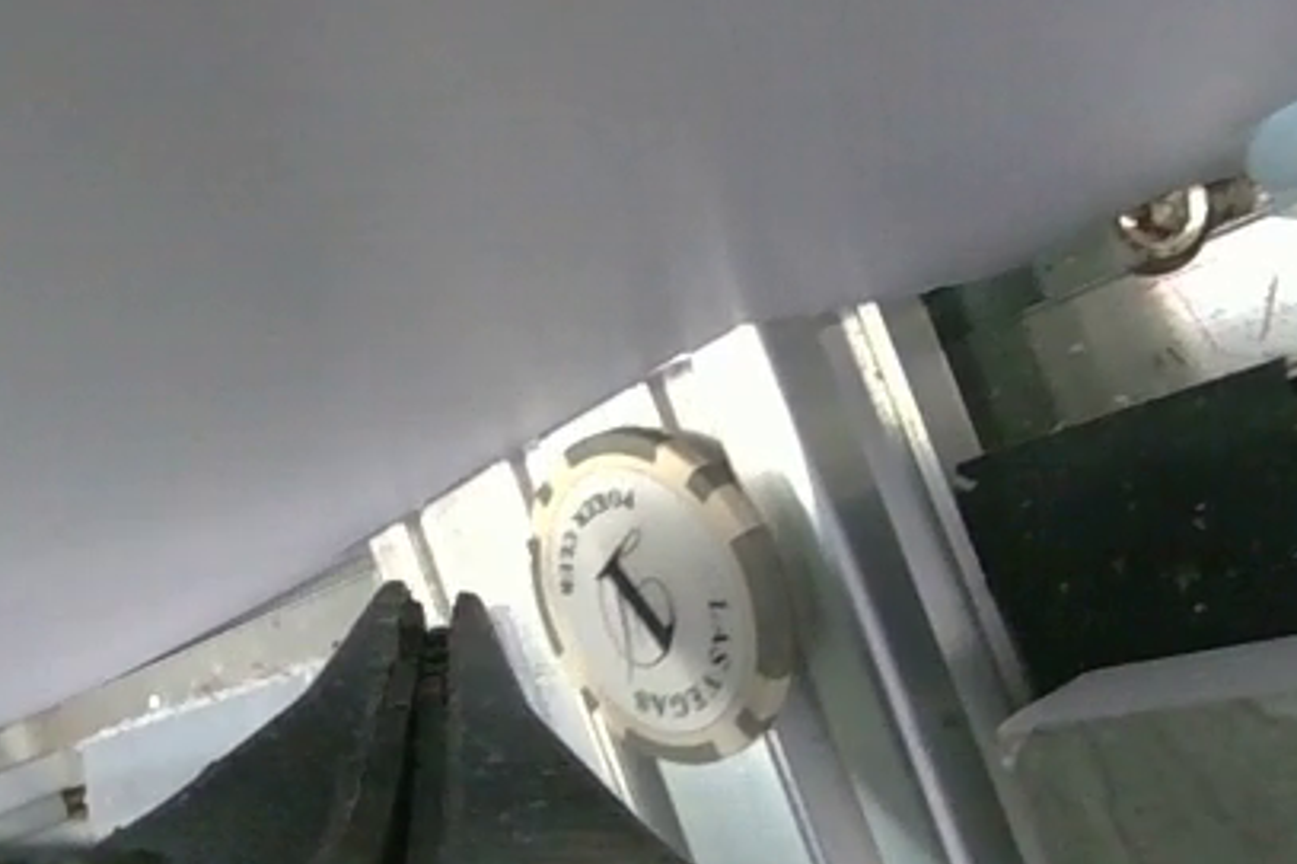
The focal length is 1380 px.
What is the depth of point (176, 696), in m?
0.287
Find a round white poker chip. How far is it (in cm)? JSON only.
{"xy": [661, 575], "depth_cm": 16.0}
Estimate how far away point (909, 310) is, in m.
0.157
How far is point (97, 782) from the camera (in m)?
0.336
